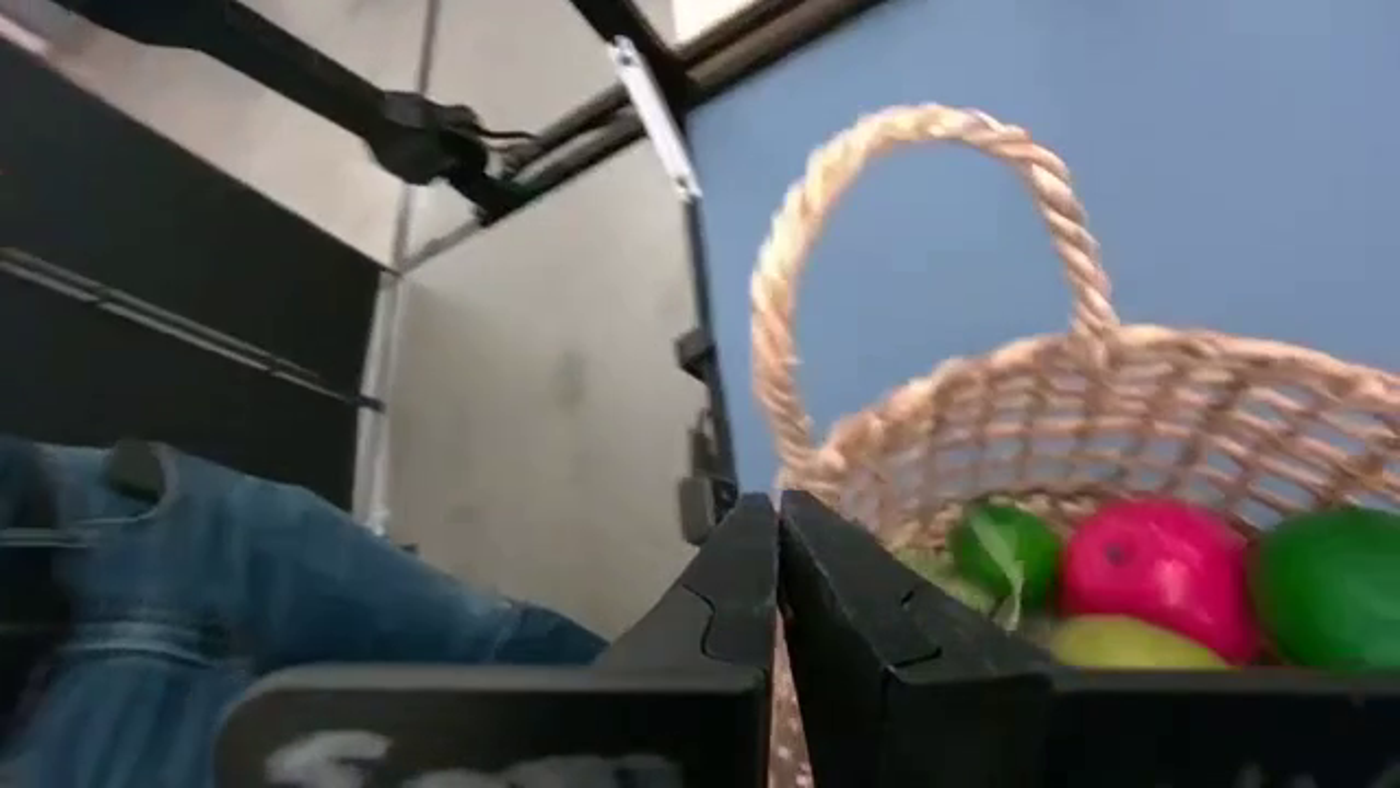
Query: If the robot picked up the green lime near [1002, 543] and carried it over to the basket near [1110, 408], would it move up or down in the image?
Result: up
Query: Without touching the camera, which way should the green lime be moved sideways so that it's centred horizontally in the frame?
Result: left
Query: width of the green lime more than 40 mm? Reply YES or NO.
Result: YES
